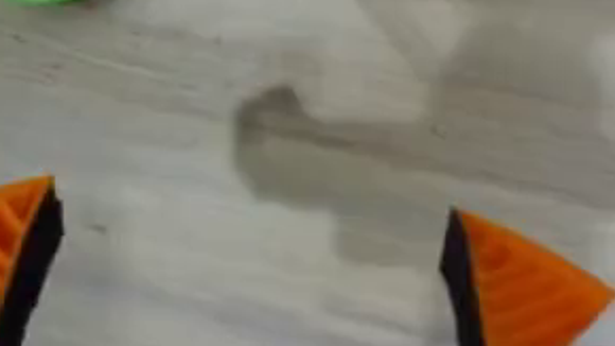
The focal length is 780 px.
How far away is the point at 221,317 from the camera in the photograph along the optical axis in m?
0.44

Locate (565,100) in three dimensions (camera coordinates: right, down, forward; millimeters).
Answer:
(129, -37, 409)

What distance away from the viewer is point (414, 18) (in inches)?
16.08

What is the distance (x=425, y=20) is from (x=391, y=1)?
0.02 metres

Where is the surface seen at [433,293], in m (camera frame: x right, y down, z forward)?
(0.067, 0.065, 0.431)

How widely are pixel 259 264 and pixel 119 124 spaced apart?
112 mm

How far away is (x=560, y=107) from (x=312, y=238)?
0.475 feet

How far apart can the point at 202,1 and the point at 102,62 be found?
6.7 cm

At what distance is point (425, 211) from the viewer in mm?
425

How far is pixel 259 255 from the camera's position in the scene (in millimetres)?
436

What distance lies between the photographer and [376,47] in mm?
412

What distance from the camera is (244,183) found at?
43.0 cm

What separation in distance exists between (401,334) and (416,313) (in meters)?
0.01

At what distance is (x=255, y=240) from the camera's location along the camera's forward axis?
0.43 metres

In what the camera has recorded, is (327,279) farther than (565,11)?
Yes

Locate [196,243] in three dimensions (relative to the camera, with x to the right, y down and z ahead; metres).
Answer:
(-0.064, 0.040, 0.438)

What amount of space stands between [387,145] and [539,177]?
7.9 centimetres

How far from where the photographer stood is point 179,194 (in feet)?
1.43

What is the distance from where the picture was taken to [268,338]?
44.4cm
